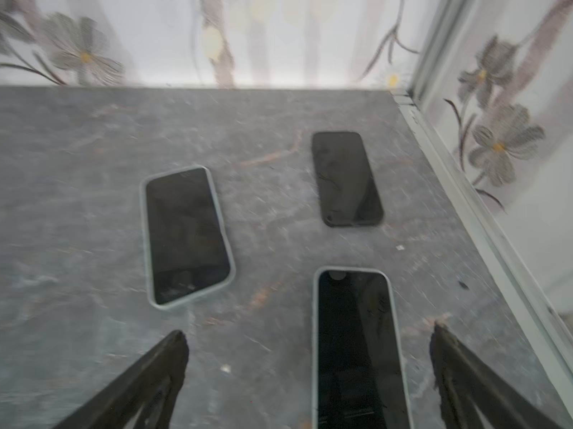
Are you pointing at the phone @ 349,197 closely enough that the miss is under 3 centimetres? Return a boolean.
false
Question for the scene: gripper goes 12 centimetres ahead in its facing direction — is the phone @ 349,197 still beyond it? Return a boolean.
true
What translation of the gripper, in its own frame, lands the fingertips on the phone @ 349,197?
right 5.5 centimetres, down 3.7 centimetres, forward 20.6 centimetres
